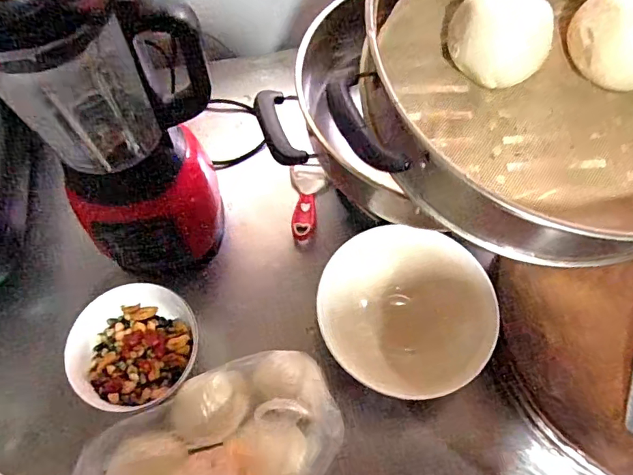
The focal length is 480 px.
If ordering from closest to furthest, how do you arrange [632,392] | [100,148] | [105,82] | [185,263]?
1. [105,82]
2. [100,148]
3. [632,392]
4. [185,263]

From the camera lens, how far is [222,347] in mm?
731

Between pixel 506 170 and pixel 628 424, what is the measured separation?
344mm

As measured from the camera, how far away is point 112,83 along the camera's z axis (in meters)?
0.408

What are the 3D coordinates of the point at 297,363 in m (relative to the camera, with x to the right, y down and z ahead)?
(-0.022, 0.142, 0.536)

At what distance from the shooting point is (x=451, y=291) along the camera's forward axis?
2.007 feet

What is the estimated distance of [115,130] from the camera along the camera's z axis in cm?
44.7

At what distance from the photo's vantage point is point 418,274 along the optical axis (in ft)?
2.048

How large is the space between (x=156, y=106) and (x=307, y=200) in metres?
0.306

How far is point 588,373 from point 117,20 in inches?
23.92

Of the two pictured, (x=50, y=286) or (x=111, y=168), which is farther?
(x=50, y=286)

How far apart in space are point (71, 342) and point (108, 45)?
356 millimetres

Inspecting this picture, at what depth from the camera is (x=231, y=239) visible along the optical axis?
2.413 feet

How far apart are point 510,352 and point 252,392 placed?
0.317m

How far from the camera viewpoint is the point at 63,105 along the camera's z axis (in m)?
0.394

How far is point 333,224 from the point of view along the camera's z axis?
2.373 ft

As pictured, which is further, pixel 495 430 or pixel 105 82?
pixel 495 430

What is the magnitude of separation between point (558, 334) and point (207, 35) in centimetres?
74.3

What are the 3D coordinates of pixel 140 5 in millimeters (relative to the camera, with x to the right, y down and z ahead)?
(-140, -184, 377)

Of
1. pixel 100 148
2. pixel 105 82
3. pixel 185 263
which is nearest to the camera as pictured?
pixel 105 82

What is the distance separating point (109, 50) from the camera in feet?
1.268

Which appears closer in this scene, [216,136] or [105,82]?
[105,82]

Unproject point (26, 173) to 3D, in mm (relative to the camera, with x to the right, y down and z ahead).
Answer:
(-430, -95, 706)
